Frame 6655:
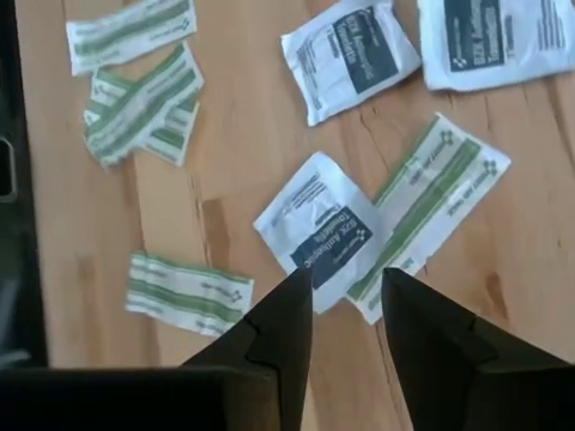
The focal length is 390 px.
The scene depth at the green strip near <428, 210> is 152 millimeters.
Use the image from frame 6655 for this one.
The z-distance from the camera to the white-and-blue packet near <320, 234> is 172 millimeters.
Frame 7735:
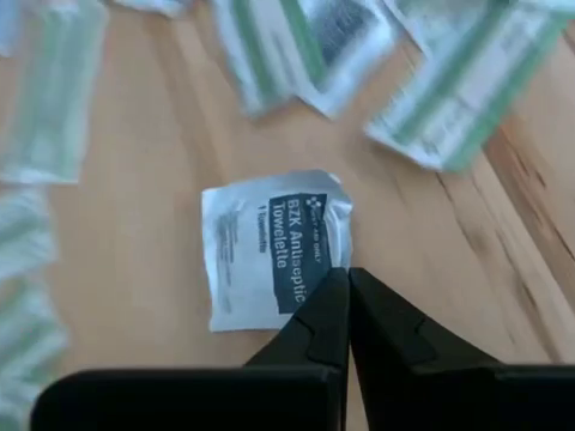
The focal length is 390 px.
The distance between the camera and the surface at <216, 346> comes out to 132 millimeters.
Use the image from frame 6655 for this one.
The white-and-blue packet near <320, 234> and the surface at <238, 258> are 46 millimeters apart.
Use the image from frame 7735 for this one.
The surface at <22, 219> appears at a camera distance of 164 millimeters.
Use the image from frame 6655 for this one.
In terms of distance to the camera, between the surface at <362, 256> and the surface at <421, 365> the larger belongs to the surface at <362, 256>.
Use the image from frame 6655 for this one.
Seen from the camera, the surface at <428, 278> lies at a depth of 153 millimeters.
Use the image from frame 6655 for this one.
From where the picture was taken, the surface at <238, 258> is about 194 millimeters away.
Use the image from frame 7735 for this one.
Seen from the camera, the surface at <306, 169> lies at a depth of 139 millimeters.
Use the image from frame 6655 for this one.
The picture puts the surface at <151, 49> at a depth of 228 millimeters.
